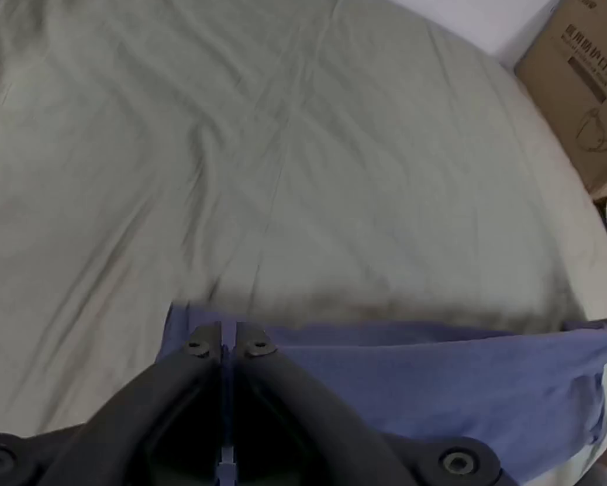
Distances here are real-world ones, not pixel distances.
[request] What is the direct line distance between point x=104, y=255 and point x=189, y=20?
[reply] 14.5 inches
[request] 17 inches — is point x=348, y=223 closer than that to the camera? (yes/no)
[reply] Yes
[request] Any idea how far point x=348, y=223 is from point x=275, y=51?
[reply] 10.8 inches
[request] point x=104, y=255 vs point x=189, y=20, which is further away
[reply] Point x=189, y=20
[request] Can you tell if point x=308, y=96 is closer to the camera than point x=476, y=93? (yes/no)
[reply] Yes
[request] What's the distance from my viewpoint to point x=275, y=51?
[reply] 16.0 inches
[request] Find the distance between point x=366, y=12 and the camera.
[reply] 25.5 inches
